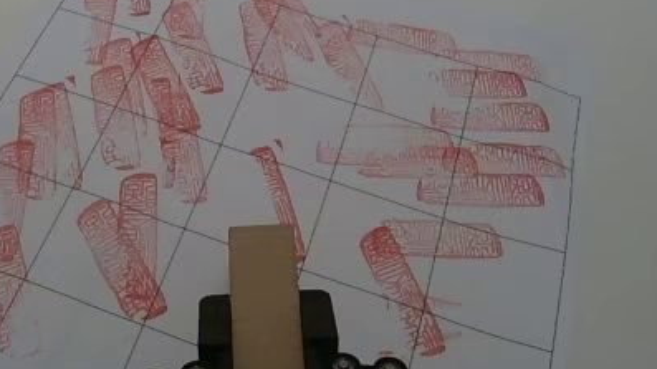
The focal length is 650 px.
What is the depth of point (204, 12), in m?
0.253
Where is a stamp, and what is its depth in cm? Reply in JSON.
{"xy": [119, 262], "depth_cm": 20.6}
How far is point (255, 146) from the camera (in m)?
0.227
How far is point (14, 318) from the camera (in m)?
0.196
